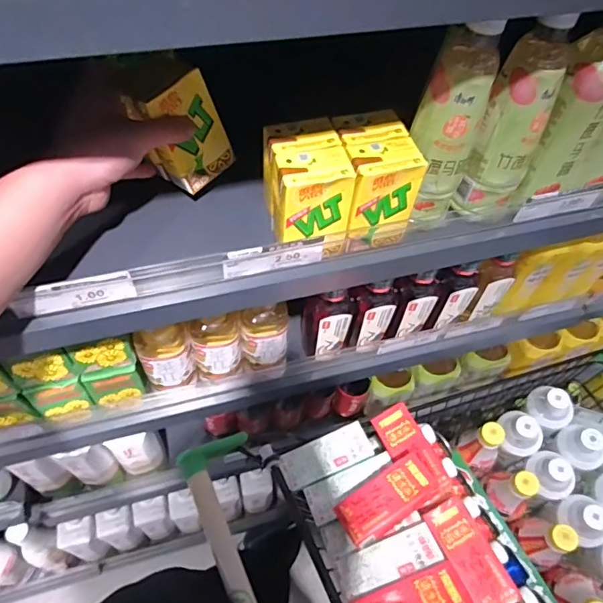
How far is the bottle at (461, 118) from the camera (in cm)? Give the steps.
Opposite edges: (486, 20), (413, 222)
Actual span ≈ 20.0 cm
Span in the image = √((486 − 413)² + (222 − 20)²) = 215 px
Focal length ≈ 490 px
Depth = focal length × actual span / span in the image = 490 × 20.0 / 215 = 45.6 cm
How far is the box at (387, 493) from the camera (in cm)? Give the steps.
Opposite edges: (344, 530), (429, 468)
Actual span ≈ 13.5 cm
Span in the image = √((429 − 344)² + (530 − 468)²) = 105 px
Depth = focal length × actual span / span in the image = 490 × 13.5 / 105 = 63.0 cm
